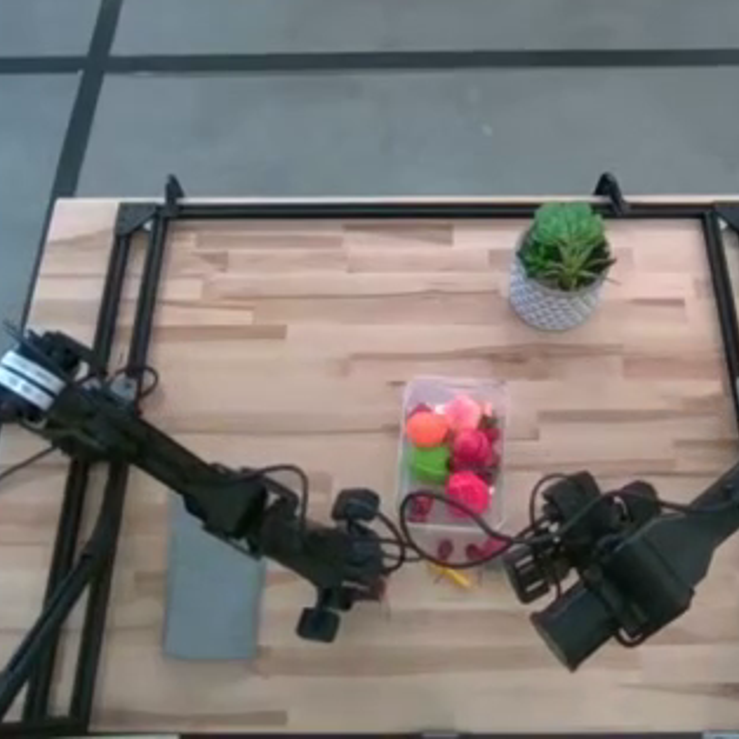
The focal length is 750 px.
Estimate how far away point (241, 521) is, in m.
0.803
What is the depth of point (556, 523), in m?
0.758
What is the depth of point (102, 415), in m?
0.683
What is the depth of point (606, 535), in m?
0.746
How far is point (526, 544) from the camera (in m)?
0.785
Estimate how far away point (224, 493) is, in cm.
78.7
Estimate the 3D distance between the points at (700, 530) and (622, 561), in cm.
6.9
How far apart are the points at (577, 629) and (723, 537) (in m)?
0.152
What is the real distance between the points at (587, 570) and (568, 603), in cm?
3.6
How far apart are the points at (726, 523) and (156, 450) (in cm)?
51.9
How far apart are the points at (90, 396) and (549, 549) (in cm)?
57.1
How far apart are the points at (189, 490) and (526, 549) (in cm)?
35.1
